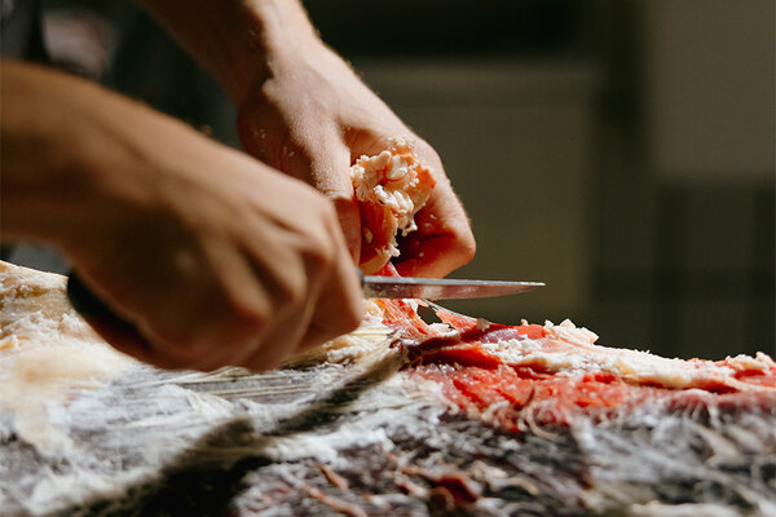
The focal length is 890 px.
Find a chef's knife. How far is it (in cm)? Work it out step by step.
Location: (366, 282)
Edge pixels: (71, 301), (541, 282)
Size in the image = sqrt((541 - 71)^2 + (301 - 282)^2) = 470 px
Actual size: about 20.0 cm
Distance from the camera = focal length * actual size / size in the image = 890 * 20.0 / 470 = 37.9 cm
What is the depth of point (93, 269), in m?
0.291
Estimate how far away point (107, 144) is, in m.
0.279
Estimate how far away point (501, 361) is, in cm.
40.9
